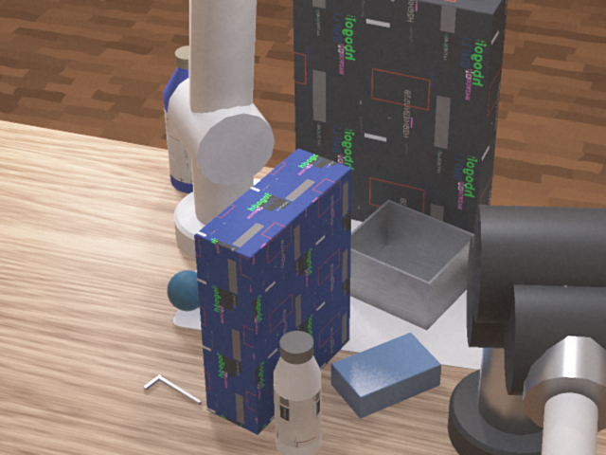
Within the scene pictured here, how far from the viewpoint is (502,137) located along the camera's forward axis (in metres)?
3.120

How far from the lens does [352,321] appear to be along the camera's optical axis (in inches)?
56.84

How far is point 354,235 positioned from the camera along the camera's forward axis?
4.812 ft

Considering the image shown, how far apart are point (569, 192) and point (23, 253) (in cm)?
166.0

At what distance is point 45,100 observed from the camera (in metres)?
3.268

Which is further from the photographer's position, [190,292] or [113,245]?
[113,245]

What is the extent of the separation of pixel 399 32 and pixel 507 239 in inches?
15.23

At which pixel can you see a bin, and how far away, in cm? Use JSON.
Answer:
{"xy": [413, 254], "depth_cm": 152.6}

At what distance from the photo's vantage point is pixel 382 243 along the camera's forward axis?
5.015 feet

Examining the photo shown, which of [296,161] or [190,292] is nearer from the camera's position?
[296,161]

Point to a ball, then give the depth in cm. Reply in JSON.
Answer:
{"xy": [184, 290], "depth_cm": 143.2}

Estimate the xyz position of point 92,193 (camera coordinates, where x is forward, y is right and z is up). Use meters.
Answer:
(1.633, -0.248, 0.040)

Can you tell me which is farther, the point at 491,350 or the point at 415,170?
the point at 415,170

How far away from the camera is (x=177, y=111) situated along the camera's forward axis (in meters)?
1.468

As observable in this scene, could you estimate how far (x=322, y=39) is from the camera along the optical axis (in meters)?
1.458

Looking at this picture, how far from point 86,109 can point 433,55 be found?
1931mm

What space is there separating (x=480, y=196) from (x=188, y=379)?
0.378 meters

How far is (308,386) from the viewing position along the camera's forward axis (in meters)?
1.240

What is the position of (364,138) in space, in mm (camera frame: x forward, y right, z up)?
(1511, 66, 96)
